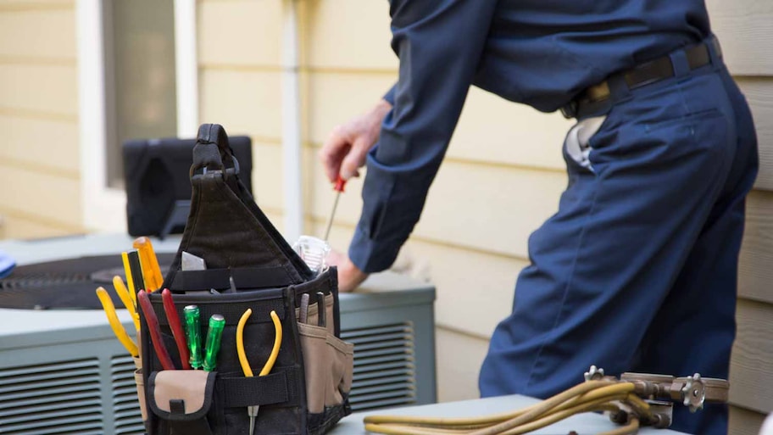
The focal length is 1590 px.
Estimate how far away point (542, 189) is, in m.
3.63
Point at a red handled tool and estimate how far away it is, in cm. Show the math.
Position in the image: (154, 331)
Edges: (140, 290), (169, 369)
Span in pixels = sqrt((169 - 140)^2 + (369 - 290)^2) = 84 px
True span: about 11.6 cm
Distance from the camera = focal length * true span / span in pixels = 1590 * 11.6 / 84 = 219.6 cm
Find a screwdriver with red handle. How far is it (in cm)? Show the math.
Position in the image: (335, 203)
Edges: (325, 241), (340, 175)
Span in pixels = sqrt((340 - 325)^2 + (241 - 175)^2) = 68 px
True span: about 13.4 cm
Distance from the camera = focal length * true span / span in pixels = 1590 * 13.4 / 68 = 313.3 cm
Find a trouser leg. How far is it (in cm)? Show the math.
Position in the image: (614, 242)
Edges: (520, 393), (716, 77)
Span in pixels = sqrt((716 - 520)^2 + (393 - 77)^2) = 372 px
True span: about 62.4 cm
Distance from the camera = focal length * true span / span in pixels = 1590 * 62.4 / 372 = 266.7 cm
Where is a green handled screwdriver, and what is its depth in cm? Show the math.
Position in the image: (193, 334)
Edges: (191, 305), (196, 368)
Span in pixels = sqrt((196 - 191)^2 + (368 - 305)^2) = 63 px
True span: about 8.6 cm
Distance from the camera = focal length * true span / span in pixels = 1590 * 8.6 / 63 = 217.0 cm
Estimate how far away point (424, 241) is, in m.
4.12
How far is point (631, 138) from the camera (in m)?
2.68
